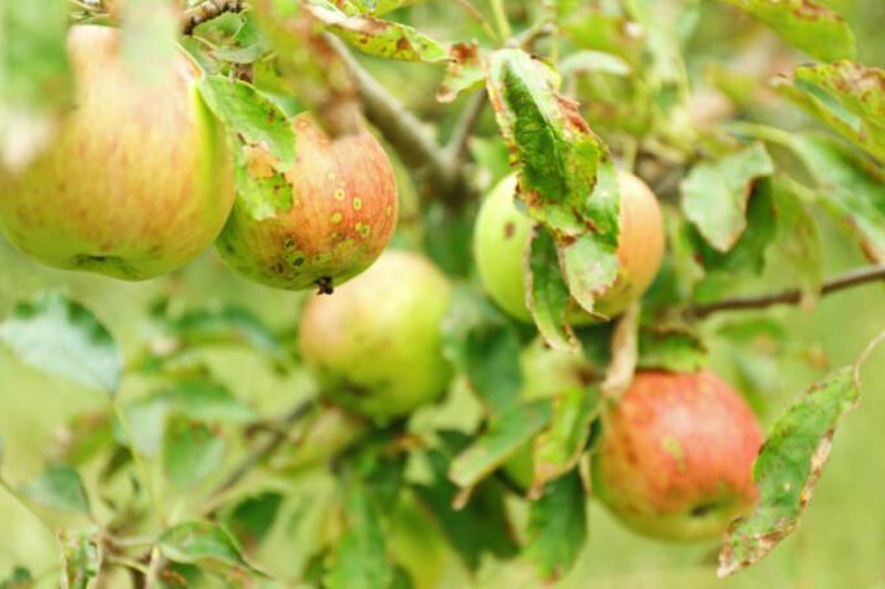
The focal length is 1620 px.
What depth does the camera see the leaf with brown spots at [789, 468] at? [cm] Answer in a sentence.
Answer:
I'd say 52.6 centimeters.
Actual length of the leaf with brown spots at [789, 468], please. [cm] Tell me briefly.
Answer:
Roughly 7.8 centimeters at its longest.
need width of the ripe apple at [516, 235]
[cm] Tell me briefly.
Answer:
Roughly 6.9 centimeters.
